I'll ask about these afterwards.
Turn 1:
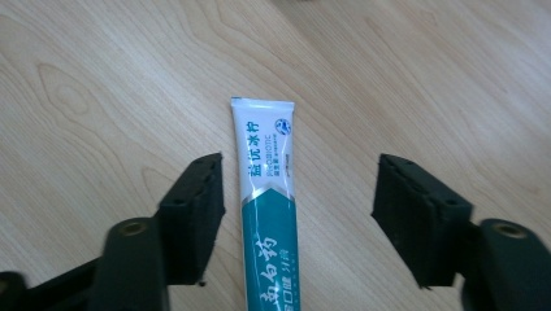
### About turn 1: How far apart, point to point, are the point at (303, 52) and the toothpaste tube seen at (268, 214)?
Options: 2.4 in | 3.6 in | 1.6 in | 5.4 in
5.4 in

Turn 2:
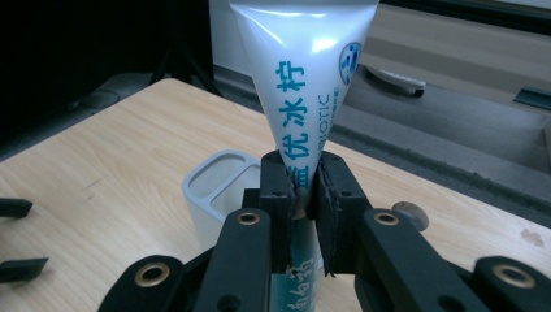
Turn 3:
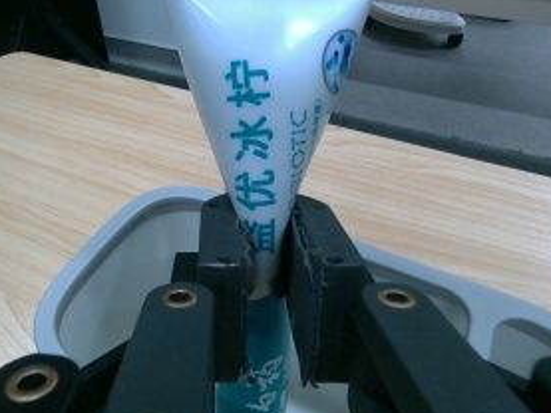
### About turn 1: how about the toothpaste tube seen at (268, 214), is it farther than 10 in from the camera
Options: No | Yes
No

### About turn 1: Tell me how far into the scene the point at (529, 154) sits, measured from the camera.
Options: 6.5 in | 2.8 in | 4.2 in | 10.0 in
10.0 in

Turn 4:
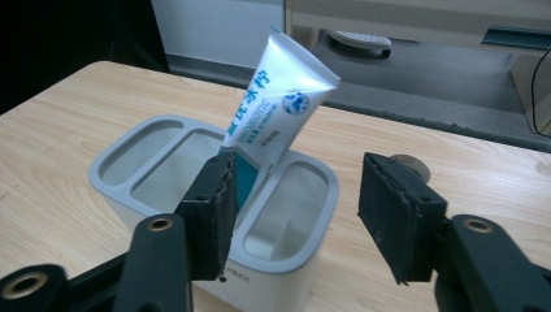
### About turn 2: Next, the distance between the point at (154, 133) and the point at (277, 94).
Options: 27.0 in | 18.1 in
18.1 in

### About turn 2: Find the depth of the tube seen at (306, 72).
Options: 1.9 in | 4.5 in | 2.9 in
2.9 in

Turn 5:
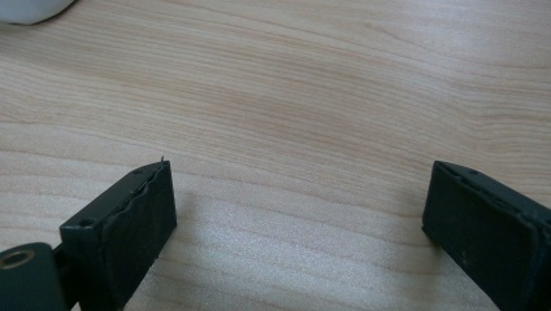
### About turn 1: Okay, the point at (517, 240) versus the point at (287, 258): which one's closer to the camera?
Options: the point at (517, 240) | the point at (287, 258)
the point at (517, 240)

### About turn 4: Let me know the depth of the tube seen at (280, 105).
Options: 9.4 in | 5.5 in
5.5 in

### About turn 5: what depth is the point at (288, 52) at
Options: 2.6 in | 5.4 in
5.4 in

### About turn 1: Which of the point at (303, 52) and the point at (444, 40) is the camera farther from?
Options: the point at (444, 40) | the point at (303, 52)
the point at (444, 40)

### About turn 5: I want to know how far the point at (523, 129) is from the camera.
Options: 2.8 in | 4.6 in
4.6 in

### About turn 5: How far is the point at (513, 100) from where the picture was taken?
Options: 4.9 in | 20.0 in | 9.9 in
4.9 in

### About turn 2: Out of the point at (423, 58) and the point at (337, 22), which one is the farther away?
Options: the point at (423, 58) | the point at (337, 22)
the point at (423, 58)

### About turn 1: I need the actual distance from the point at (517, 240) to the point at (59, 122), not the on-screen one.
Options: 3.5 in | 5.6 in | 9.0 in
9.0 in

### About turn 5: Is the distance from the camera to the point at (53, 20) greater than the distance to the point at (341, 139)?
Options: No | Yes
Yes

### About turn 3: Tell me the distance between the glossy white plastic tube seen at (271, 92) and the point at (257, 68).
0.2 in

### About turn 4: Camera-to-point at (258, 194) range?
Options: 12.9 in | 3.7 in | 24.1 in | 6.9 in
6.9 in

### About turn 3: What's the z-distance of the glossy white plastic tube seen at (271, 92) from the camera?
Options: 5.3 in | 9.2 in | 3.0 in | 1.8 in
3.0 in

